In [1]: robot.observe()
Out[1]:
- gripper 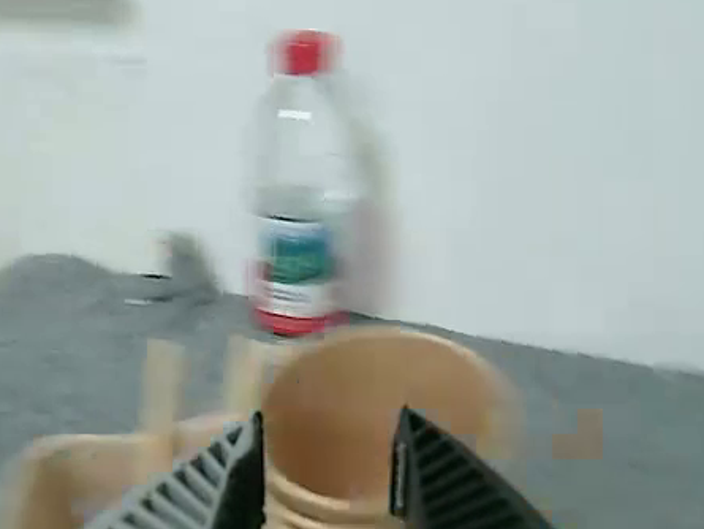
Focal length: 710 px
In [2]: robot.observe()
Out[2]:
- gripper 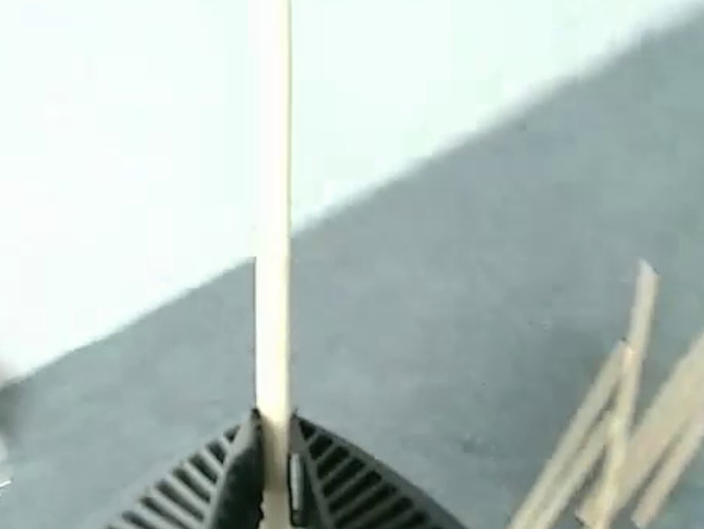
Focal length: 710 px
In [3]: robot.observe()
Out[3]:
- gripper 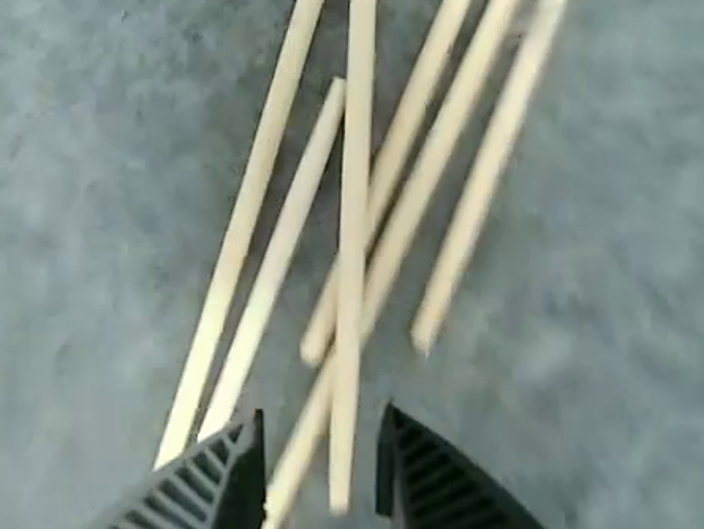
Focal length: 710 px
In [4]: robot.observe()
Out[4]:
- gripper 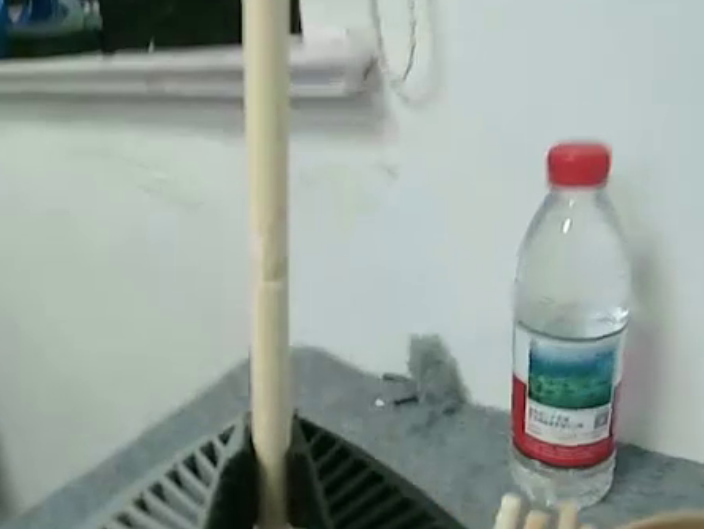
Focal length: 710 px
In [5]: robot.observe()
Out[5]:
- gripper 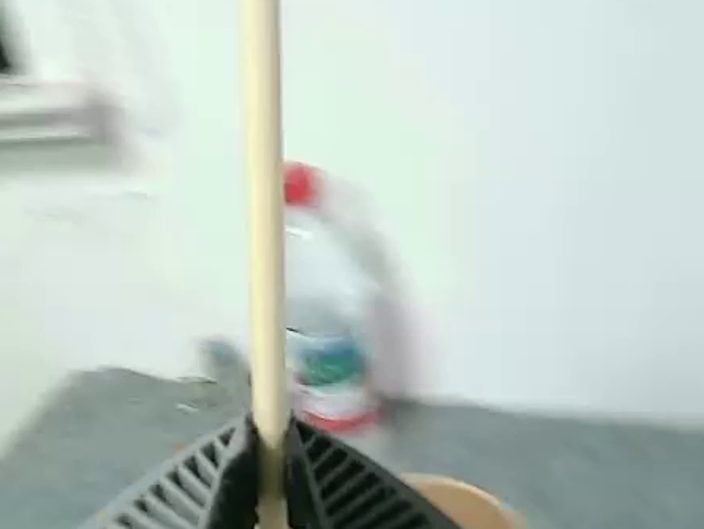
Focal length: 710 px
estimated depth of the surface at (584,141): 46.6 centimetres.
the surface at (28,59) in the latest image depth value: 53.8 centimetres.
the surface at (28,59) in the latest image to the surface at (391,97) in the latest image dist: 27.7 centimetres.
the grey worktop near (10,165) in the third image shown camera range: 16.8 centimetres.
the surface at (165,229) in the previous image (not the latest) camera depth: 69.3 centimetres.
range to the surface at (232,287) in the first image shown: 58.8 centimetres.
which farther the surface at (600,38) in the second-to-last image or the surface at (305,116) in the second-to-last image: The surface at (305,116) in the second-to-last image.
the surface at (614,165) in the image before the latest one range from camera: 44.6 centimetres.
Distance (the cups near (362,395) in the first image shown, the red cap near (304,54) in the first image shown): 23.4 centimetres.
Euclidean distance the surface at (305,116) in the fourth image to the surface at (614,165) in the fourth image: 23.2 centimetres.
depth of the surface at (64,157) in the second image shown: 42.0 centimetres.
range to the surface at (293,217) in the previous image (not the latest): 59.9 centimetres.
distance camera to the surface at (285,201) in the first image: 43.5 centimetres.
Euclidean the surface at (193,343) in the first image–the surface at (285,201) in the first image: 15.7 centimetres.
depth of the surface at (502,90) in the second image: 54.9 centimetres.
